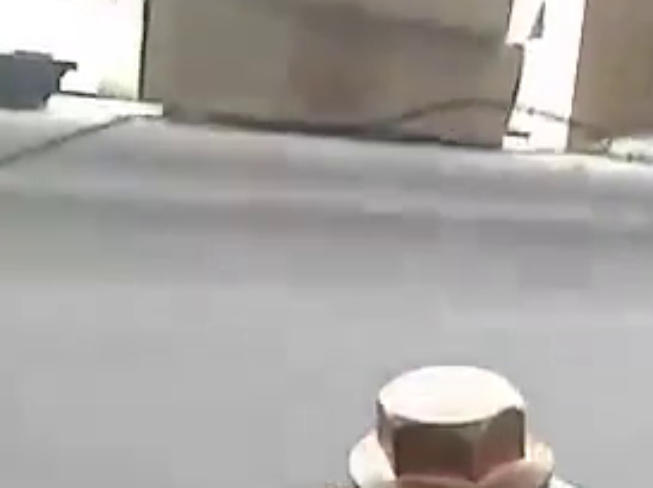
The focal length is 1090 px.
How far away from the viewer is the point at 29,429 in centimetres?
46.4

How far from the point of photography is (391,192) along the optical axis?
19.04 inches

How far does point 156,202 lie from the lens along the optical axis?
0.46 meters

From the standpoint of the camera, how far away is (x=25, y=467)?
18.34 inches

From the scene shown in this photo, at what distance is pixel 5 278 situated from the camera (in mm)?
450

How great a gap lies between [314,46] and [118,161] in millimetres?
109

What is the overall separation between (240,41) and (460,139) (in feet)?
0.37

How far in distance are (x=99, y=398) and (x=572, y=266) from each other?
0.746 ft

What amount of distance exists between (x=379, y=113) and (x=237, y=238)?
9.1 cm

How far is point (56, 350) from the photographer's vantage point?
0.46 metres

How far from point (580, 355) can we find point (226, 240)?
0.614 ft

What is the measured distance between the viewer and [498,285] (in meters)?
0.51

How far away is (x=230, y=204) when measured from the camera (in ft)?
1.53

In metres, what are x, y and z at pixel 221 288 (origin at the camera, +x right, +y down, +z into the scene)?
(-0.045, 0.019, 0.476)

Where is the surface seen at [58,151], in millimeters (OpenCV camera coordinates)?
(-100, -34, 431)

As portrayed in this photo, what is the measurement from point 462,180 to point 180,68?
0.13 meters

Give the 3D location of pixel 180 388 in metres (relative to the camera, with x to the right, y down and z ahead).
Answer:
(-0.063, 0.063, 0.479)

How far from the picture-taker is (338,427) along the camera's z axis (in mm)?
505
